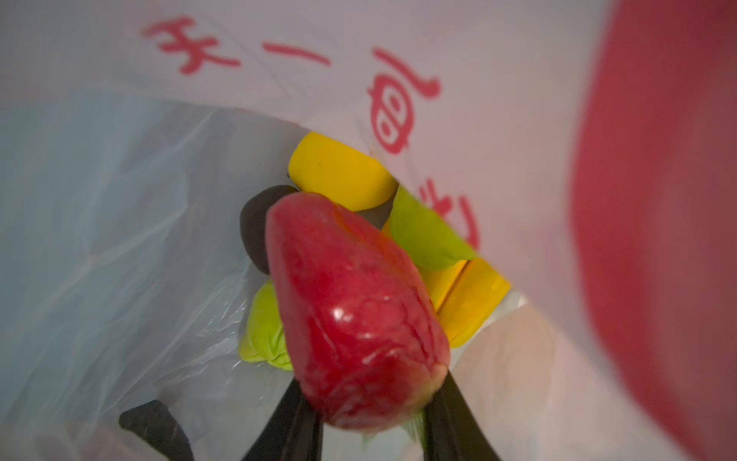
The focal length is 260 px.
The surface at (x=533, y=386) closer than 10 cm to the lens?
no
How far off is the banana at (x=339, y=176) from whoever took this picture (cm)?
17.3 cm
So how far away from us is the surface at (x=438, y=386) in this picture (cm)?
7.1 cm
For this image, determine the depth of the surface at (x=560, y=445). (in cm)
21.8 cm
